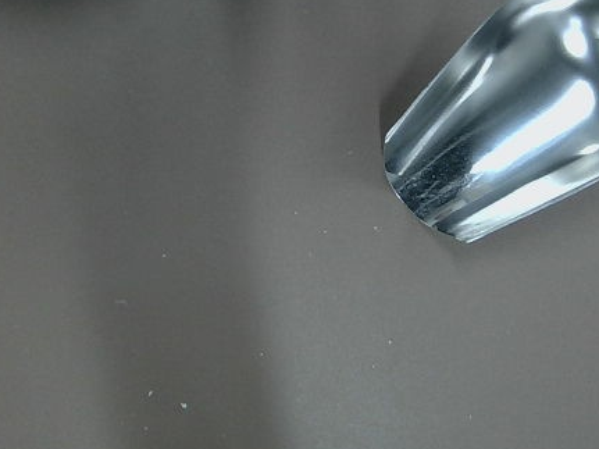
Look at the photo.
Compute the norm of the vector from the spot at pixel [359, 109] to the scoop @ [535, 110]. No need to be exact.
About 4 inches.
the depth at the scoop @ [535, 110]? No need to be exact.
About 12 inches.
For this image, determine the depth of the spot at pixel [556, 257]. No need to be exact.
About 13 inches.
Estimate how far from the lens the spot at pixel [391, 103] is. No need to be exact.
About 13 inches.
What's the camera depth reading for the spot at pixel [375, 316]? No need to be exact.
About 14 inches.
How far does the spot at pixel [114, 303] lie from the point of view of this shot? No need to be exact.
About 14 inches.
